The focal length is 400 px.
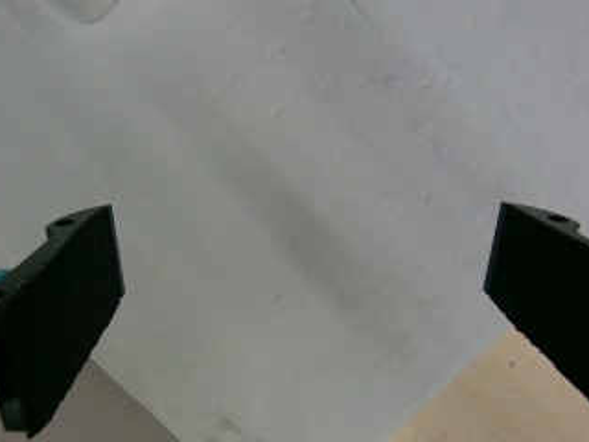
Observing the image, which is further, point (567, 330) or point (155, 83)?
point (155, 83)

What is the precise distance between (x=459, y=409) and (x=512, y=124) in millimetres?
165

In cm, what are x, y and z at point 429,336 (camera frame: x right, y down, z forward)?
(7.3, 6.3, 22.5)

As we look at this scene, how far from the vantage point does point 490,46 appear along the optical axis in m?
0.21

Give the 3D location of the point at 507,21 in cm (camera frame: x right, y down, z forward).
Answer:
(10.8, -10.2, 21.2)

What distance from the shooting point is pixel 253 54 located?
0.674 ft

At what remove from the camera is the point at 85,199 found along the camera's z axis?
8.12 inches

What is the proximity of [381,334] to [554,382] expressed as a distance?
11.3 cm

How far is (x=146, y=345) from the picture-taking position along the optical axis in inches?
8.48

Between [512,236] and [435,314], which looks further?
[435,314]

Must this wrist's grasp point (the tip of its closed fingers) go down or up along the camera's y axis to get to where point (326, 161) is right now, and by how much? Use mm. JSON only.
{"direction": "up", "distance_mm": 38}

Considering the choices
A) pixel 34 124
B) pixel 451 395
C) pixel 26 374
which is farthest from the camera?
pixel 451 395

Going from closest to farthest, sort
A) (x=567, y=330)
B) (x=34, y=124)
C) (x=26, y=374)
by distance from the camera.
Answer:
(x=26, y=374) < (x=567, y=330) < (x=34, y=124)

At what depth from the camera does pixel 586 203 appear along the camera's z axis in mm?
223

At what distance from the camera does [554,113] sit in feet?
0.71

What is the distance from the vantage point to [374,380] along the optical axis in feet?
0.74

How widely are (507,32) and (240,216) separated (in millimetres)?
167

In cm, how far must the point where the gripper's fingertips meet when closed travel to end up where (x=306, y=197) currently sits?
10.3

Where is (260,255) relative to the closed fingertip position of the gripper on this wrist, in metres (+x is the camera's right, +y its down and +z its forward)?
(-0.018, 0.012, 0.102)

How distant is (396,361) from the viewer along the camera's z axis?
0.23 metres

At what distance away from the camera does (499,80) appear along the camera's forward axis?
8.45 inches

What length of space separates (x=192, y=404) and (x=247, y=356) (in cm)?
4.2

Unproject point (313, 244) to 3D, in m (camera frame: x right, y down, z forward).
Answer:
(0.010, 0.012, 0.216)

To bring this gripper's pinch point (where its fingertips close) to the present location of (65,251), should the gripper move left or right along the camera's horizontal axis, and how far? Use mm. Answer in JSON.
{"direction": "left", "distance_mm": 44}

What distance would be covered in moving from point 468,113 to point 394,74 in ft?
0.14

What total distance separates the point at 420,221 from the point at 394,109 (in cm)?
6.1
